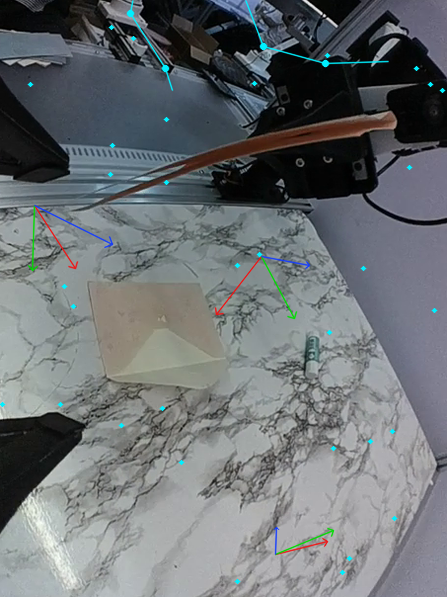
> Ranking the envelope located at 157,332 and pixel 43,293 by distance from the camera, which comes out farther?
the envelope located at 157,332
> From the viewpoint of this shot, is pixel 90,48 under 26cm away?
nope
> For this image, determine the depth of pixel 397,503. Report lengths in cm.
49cm
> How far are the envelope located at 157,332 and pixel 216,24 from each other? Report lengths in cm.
382cm
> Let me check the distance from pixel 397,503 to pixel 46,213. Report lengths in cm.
73cm
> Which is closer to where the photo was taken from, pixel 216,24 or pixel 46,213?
pixel 46,213
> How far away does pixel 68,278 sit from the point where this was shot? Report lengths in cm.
36cm
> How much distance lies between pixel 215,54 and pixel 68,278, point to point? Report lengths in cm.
288cm
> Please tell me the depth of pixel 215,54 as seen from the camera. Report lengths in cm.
238cm
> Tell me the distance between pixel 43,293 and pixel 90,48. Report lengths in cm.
70cm
